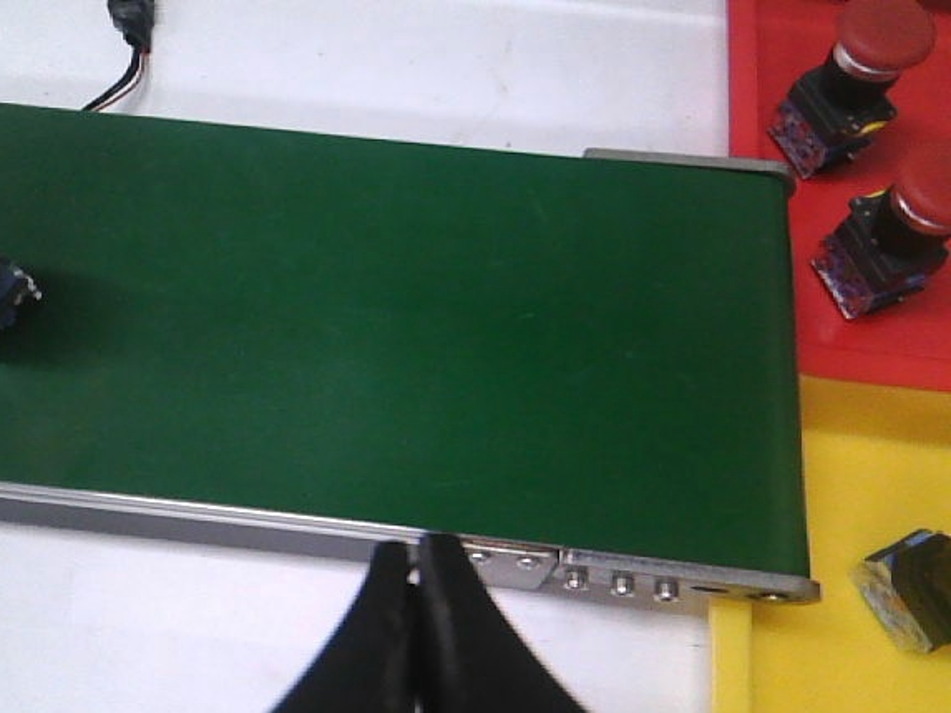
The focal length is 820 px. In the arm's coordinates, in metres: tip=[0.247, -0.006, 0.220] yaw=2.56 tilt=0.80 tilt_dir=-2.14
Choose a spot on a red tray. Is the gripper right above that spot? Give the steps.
Red tray: pixel (897, 347)
Going straight down, the gripper lands at: (443, 689)
Error right in the image ≈ 0.194 m
Error up in the image ≈ 0.137 m
Image right, in the arm's axes = (cos(yaw), sin(yaw)) = (cos(2.56), sin(2.56)) = (-0.836, 0.549)
Image up, in the arm's axes = (-sin(yaw), cos(yaw)) = (-0.549, -0.836)
Move = error right × image right + error up × image up = 0.194 × (-0.836, 0.549) + 0.137 × (-0.549, -0.836) = (-0.237, -0.008) m
New position = tip + move = (0.247, -0.006) + (-0.237, -0.008) = (0.010, -0.014) m
Distance to move = √((-0.237)² + (-0.008)²) = 0.237 m
Lined up (within 0.02 m)? 0.237 ≥ 0.02, so no
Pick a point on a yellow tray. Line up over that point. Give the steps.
Yellow tray: pixel (827, 712)
Going straight down, the gripper lands at: (443, 689)
Error right in the image ≈ 0.137 m
Error up in the image ≈ -0.004 m
Image right, in the arm's axes = (cos(yaw), sin(yaw)) = (cos(2.56), sin(2.56)) = (-0.836, 0.549)
Image up, in the arm's axes = (-sin(yaw), cos(yaw)) = (-0.549, -0.836)
Move = error right × image right + error up × image up = 0.137 × (-0.836, 0.549) + (-0.004) × (-0.549, -0.836) = (-0.112, 0.079) m
New position = tip + move = (0.247, -0.006) + (-0.112, 0.079) = (0.135, 0.073) m
Distance to move = √((-0.112)² + 0.079²) = 0.137 m
Lined up before the move (within 0.02 m)? 0.137 ≥ 0.02, so no
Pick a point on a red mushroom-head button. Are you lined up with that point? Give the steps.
Red mushroom-head button: pixel (890, 33)
Going straight down, the gripper lands at: (443, 689)
Error right in the image ≈ 0.180 m
Error up in the image ≈ 0.233 m
Image right, in the arm's axes = (cos(yaw), sin(yaw)) = (cos(2.56), sin(2.56)) = (-0.836, 0.549)
Image up, in the arm's axes = (-sin(yaw), cos(yaw)) = (-0.549, -0.836)
Move = error right × image right + error up × image up = 0.180 × (-0.836, 0.549) + 0.233 × (-0.549, -0.836) = (-0.278, -0.096) m
New position = tip + move = (0.247, -0.006) + (-0.278, -0.096) = (-0.031, -0.102) m
Distance to move = √((-0.278)² + (-0.096)²) = 0.294 m
Lined up (within 0.02 m)? 0.294 ≥ 0.02, so no
